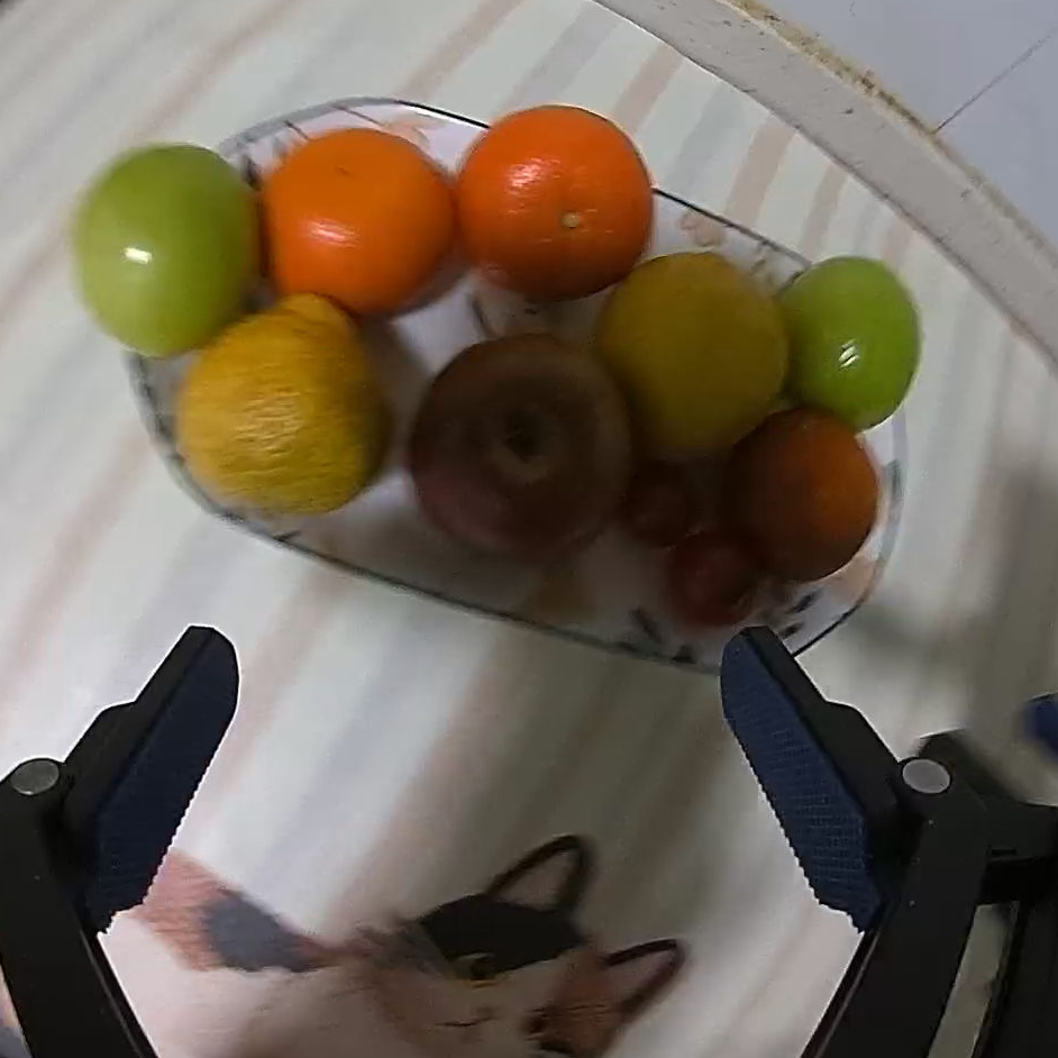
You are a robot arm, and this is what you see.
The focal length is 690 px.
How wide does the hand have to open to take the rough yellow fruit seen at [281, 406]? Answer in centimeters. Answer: Around 5.6 cm
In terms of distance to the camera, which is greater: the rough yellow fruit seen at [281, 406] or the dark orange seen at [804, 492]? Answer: The dark orange
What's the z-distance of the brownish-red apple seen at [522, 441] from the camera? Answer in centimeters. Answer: Around 16.8 cm
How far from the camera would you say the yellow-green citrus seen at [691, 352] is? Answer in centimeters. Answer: Around 18.6 cm
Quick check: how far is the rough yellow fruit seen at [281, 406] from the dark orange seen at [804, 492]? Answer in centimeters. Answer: Around 14.8 cm
